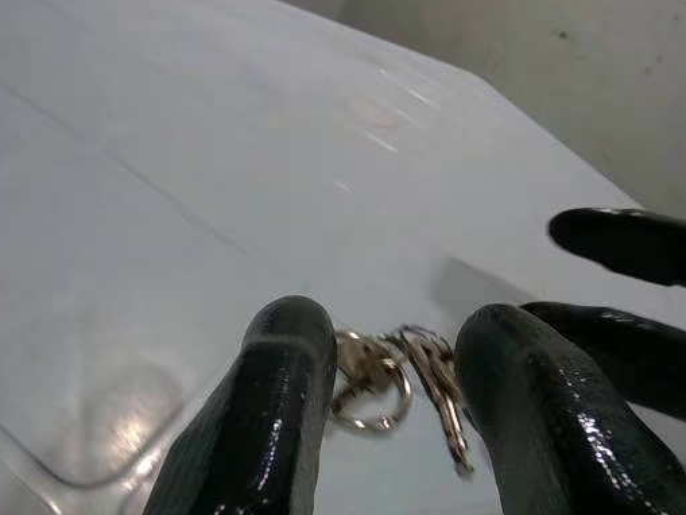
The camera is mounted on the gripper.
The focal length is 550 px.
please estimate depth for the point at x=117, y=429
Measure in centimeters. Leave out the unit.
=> 14
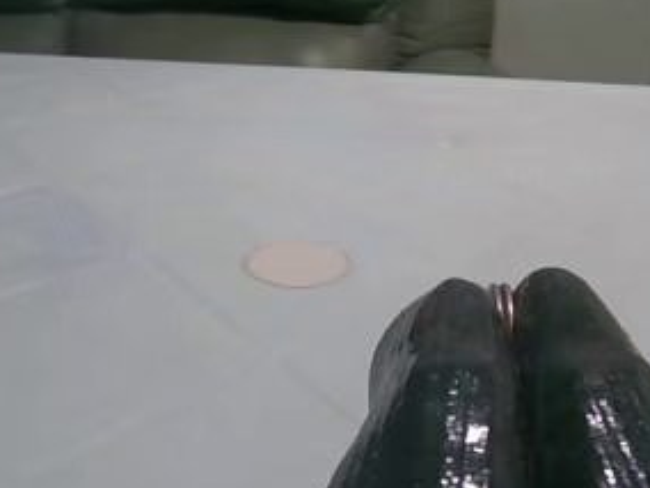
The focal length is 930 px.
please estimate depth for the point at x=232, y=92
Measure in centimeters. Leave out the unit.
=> 84
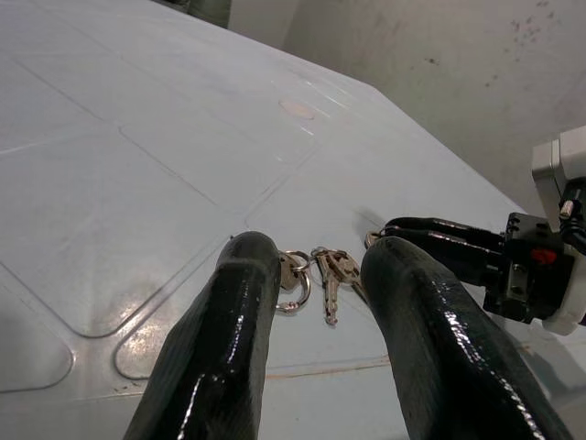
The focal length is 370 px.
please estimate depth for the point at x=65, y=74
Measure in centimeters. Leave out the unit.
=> 29
